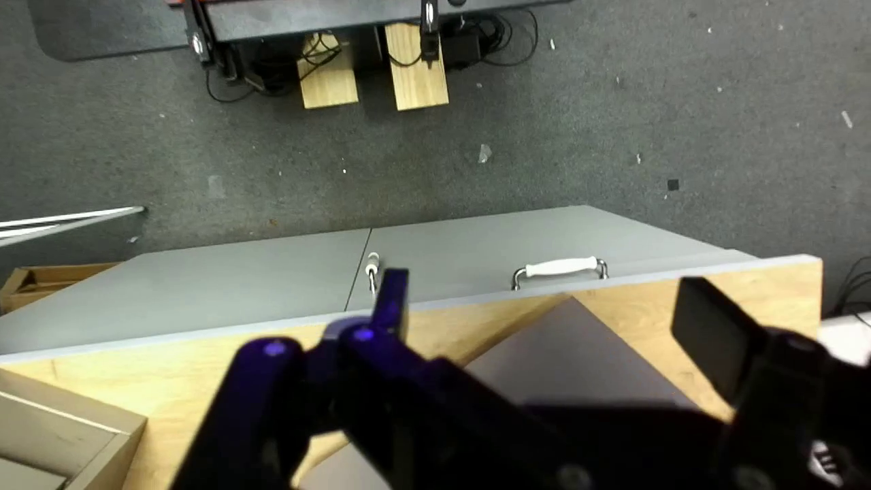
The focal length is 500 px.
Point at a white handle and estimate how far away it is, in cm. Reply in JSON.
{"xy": [562, 267], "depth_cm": 68.0}
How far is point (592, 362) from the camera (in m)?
0.44
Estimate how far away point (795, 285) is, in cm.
61.4
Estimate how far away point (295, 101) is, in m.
1.54
